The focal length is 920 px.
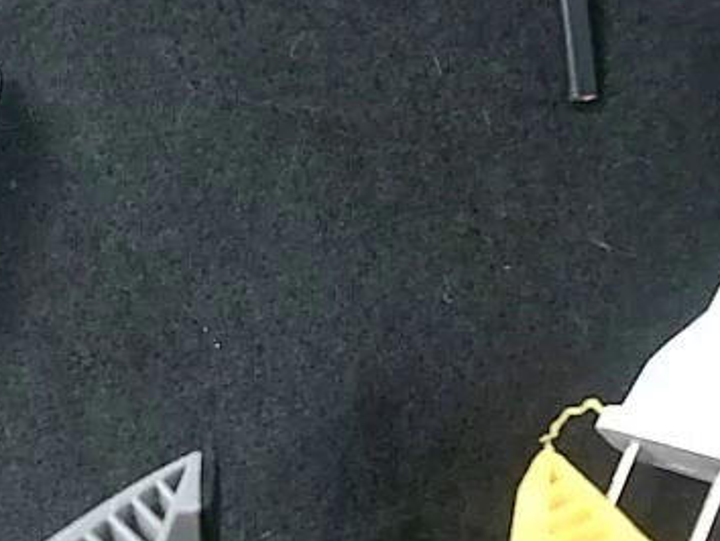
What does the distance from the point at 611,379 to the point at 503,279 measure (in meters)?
0.023

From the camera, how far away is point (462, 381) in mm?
149

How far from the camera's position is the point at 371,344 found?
0.504ft

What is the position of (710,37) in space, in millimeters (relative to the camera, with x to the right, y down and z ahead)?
(55, -36, 157)

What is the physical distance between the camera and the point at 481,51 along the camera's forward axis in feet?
0.538

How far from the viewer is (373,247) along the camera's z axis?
15.8 centimetres

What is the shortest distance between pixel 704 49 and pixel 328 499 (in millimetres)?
93

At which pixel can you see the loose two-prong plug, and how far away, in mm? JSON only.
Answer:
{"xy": [716, 395], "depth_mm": 131}

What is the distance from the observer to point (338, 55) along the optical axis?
169 millimetres

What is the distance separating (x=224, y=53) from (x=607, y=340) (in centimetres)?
8.6

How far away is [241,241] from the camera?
16.3cm

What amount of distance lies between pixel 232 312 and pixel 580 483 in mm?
68

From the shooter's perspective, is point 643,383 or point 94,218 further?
point 94,218

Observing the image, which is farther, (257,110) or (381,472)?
(257,110)

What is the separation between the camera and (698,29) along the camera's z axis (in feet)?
0.517

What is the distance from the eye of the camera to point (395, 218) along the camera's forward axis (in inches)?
6.25

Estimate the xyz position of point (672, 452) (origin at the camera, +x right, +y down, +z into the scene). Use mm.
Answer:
(43, 25, 133)

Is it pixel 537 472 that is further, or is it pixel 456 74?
pixel 456 74
